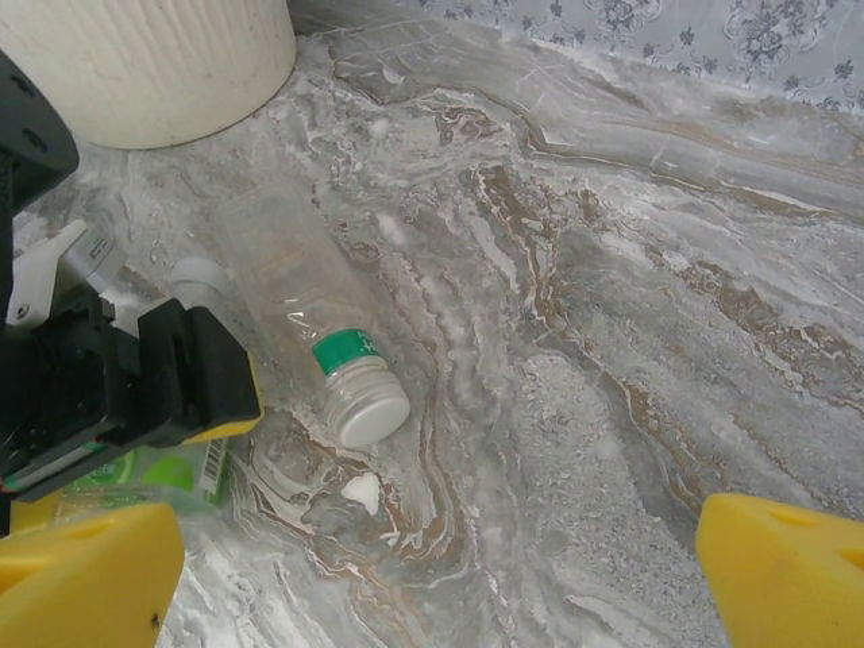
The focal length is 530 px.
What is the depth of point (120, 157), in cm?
43.4
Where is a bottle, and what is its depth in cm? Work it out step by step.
Location: (304, 297)
Opposite edges: (265, 342), (362, 289)
Size in the image = sqrt((362 - 265)^2 + (342 - 289)^2) = 111 px
True size: about 6.9 cm
Distance = focal length * true size / size in the image = 530 * 6.9 / 111 = 32.9 cm
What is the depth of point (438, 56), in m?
0.472
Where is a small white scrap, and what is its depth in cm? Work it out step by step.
Location: (365, 489)
Opposite edges: (351, 480), (378, 498)
Size in the image = sqrt((378 - 351)^2 + (498 - 480)^2) = 32 px
True size: about 1.7 cm
Distance = focal length * true size / size in the image = 530 * 1.7 / 32 = 28.2 cm
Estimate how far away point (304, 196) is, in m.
0.390
